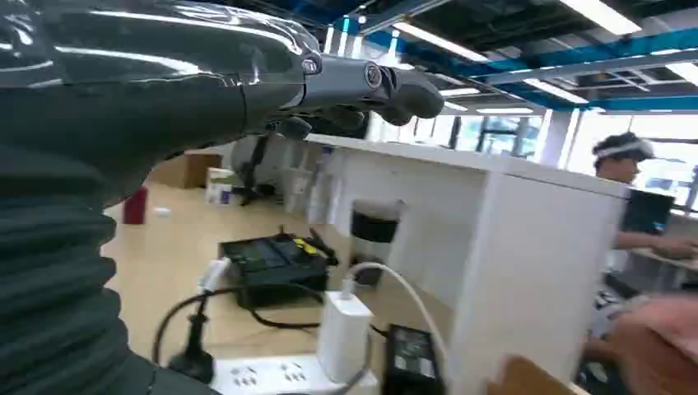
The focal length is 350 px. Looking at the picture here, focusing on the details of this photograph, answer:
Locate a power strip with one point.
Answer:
(271, 374)

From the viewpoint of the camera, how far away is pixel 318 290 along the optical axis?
0.497 metres
